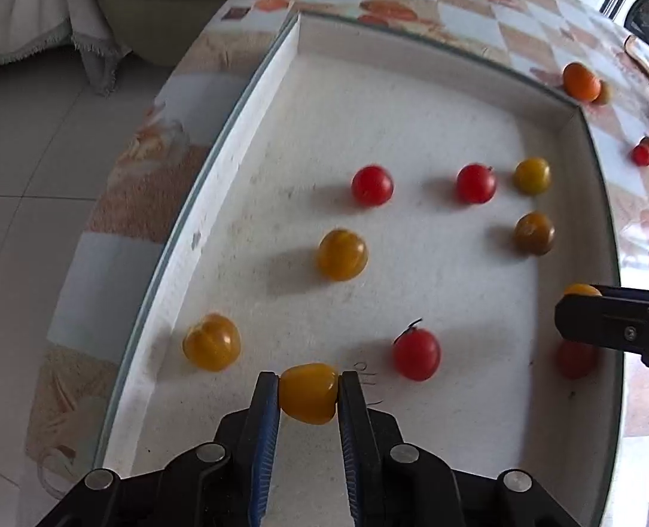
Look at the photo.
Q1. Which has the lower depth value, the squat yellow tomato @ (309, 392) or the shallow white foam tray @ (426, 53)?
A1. the squat yellow tomato

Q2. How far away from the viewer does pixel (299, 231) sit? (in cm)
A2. ~17.2 centimetres

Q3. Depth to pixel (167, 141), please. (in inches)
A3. ~7.6 inches

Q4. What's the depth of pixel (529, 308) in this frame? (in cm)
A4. ~16.7 centimetres

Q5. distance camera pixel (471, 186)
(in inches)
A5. ~6.9 inches

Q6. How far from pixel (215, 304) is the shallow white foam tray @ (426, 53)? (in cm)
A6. ~20.5 centimetres

